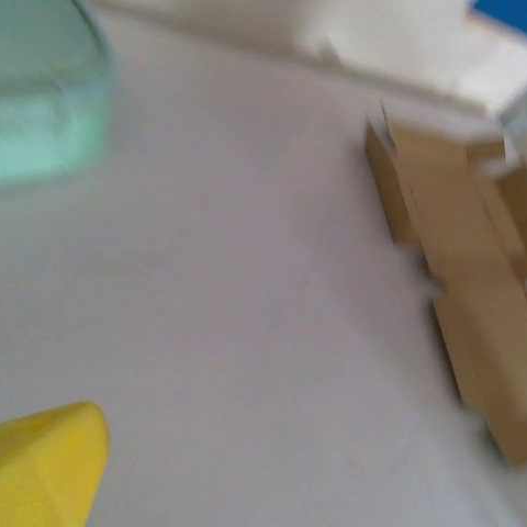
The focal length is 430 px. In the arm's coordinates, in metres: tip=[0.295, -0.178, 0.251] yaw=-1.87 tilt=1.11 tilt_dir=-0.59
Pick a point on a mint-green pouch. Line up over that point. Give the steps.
Mint-green pouch: at (18, 99)
Where the gripper would land: (133, 503)
Error right in the image ~ -0.128 m
Error up in the image ~ 0.205 m
Image right, in the arm's axes = (cos(yaw), sin(yaw)) = (cos(-1.87), sin(-1.87)) = (-0.295, -0.956)
Image up, in the arm's axes = (-sin(yaw), cos(yaw)) = (0.956, -0.295)
Move = error right * image right + error up * image up = -0.128 * (-0.295, -0.956) + 0.205 * (0.956, -0.295) = (0.234, 0.062) m
Goal = tip + move = (0.295, -0.178) + (0.234, 0.062) = (0.529, -0.116) m
Distance to move = sqrt(0.234**2 + 0.062**2) = 0.242 m
Lined up before moving (within 0.02 m)? 0.242 >= 0.02, so no
